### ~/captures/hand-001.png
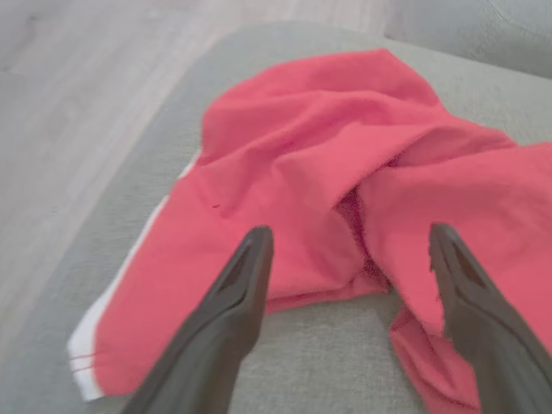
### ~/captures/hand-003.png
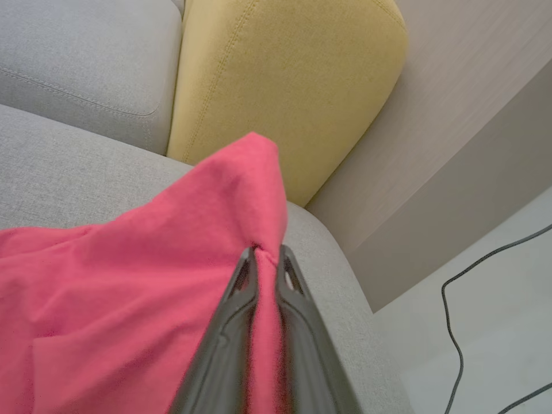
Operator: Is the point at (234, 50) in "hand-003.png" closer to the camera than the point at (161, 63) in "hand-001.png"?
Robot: Yep.
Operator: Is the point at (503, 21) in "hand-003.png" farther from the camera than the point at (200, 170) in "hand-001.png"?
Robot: Yep.
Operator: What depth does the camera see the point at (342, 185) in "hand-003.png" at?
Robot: 544 millimetres.
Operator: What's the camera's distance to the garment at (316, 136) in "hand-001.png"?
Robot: 196 millimetres.
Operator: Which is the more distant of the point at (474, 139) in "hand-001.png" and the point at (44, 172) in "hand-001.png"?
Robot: The point at (44, 172) in "hand-001.png".
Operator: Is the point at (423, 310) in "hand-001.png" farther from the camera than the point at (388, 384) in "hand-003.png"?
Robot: Nope.
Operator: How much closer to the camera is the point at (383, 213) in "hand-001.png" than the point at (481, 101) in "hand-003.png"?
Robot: 203 millimetres.
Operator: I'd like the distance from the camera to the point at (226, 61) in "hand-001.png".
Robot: 300 millimetres.
